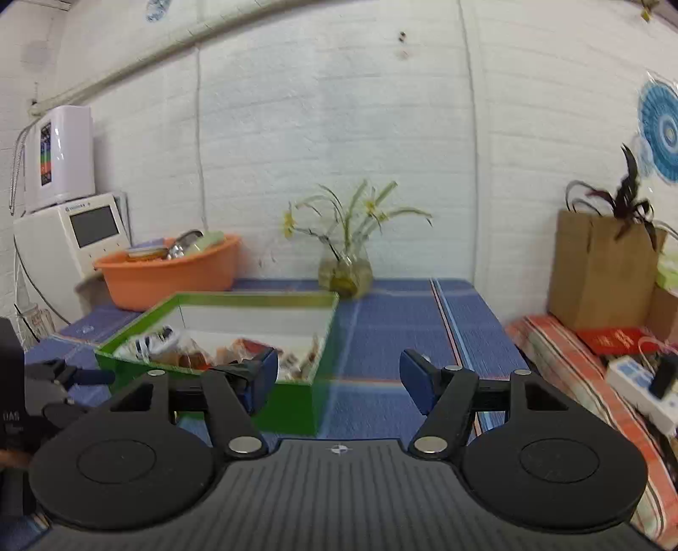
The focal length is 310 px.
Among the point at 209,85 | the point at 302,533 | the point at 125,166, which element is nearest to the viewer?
the point at 302,533

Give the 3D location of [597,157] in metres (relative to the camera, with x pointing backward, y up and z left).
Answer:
(-0.547, 0.293, -0.634)

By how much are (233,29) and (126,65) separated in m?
0.360

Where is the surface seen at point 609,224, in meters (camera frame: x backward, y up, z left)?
(-0.456, 0.104, -0.539)

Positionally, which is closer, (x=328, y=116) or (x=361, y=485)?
(x=361, y=485)

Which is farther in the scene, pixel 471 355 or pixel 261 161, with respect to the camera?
pixel 261 161

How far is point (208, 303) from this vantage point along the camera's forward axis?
0.480 metres

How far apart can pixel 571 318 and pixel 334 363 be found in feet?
1.748

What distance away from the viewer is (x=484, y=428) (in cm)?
26.1

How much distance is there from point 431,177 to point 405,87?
0.211 m

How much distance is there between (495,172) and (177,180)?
2.601ft

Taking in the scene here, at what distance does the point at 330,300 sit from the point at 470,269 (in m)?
0.402

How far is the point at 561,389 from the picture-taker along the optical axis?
17.15 inches

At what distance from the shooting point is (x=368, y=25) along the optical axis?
0.555 metres

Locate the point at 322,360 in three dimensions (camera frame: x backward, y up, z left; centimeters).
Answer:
(-30.9, -8.5, 1.9)

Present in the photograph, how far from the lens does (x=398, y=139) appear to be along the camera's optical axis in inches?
25.04

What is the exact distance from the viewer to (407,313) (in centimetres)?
54.4

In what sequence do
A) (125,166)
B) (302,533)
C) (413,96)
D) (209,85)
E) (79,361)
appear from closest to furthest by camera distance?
(302,533) → (79,361) → (413,96) → (209,85) → (125,166)

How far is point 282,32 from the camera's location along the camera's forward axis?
585mm

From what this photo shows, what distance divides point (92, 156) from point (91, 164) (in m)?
0.025

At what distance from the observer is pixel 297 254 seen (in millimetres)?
751

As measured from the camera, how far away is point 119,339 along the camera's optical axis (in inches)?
13.28

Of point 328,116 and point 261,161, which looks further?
point 261,161
